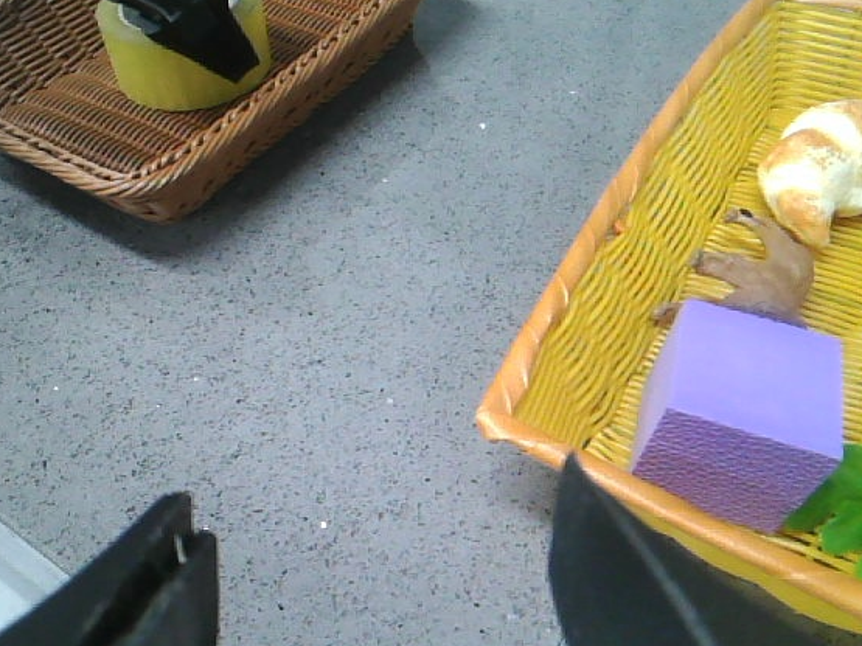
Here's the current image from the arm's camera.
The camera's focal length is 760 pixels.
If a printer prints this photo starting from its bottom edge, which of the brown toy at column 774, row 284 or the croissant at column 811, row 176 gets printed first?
the brown toy
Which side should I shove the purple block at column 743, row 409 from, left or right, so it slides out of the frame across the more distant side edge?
right
